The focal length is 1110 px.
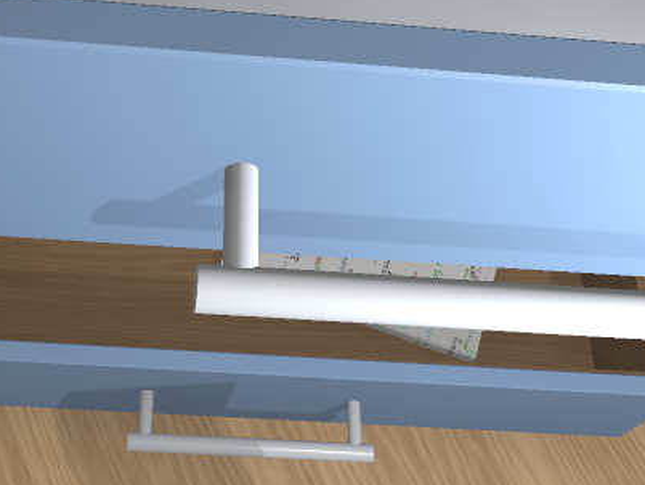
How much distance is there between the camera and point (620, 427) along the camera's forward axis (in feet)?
2.435

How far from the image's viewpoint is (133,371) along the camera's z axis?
626 millimetres

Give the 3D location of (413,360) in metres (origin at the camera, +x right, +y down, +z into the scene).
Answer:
(0.053, 0.069, 0.673)

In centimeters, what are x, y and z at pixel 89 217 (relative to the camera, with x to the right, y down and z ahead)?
(-5.9, -0.6, 28.0)

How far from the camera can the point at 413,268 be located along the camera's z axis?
77.1 cm

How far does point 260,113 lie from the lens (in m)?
0.235

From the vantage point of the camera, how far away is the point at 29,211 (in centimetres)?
27.5

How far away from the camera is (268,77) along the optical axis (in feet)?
0.730

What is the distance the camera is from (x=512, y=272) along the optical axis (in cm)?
79.7

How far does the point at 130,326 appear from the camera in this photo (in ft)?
2.372

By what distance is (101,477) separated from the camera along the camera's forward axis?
692 millimetres
